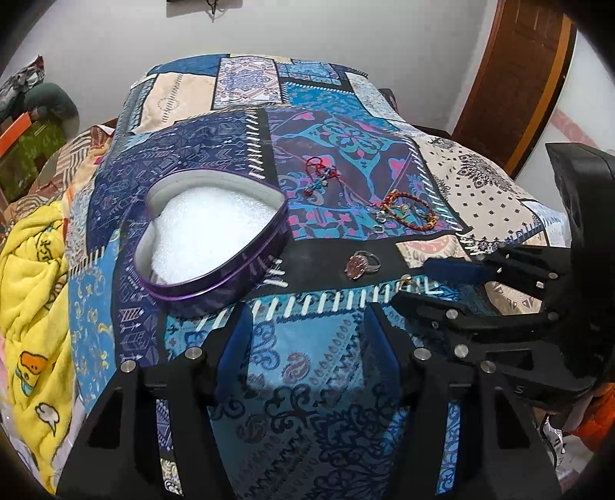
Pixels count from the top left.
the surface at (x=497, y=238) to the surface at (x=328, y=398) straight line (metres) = 0.225
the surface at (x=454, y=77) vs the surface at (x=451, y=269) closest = surface at (x=451, y=269)
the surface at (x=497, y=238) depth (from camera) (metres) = 0.189
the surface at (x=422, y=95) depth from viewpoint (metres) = 1.462
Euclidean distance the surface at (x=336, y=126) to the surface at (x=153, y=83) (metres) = 0.504
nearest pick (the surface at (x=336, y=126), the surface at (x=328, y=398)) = surface at (x=328, y=398)
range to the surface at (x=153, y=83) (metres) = 0.380
